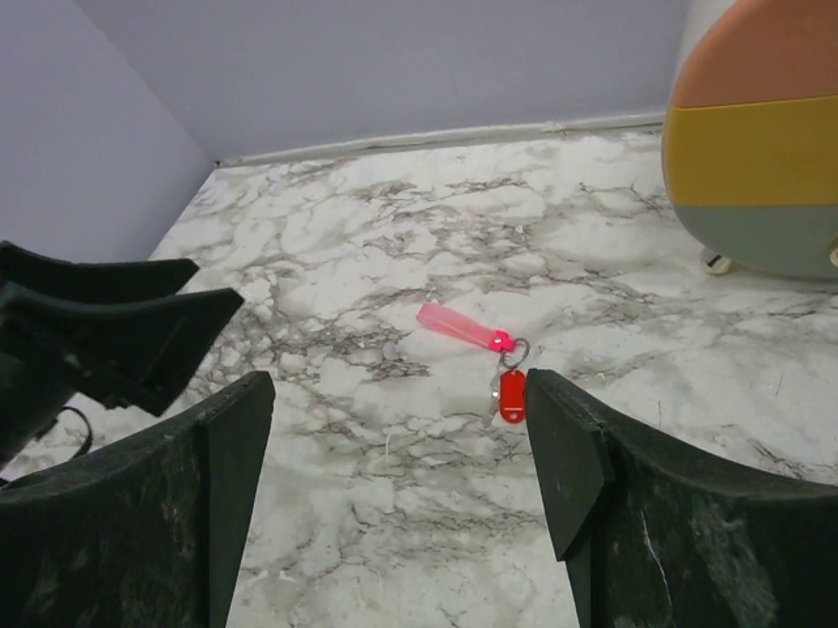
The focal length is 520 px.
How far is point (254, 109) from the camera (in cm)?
80.3
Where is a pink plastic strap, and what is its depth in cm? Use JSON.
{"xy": [440, 319], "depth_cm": 49.3}
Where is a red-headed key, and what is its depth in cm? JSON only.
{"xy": [511, 402], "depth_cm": 43.1}
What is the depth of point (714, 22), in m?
0.273
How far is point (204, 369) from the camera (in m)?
0.603
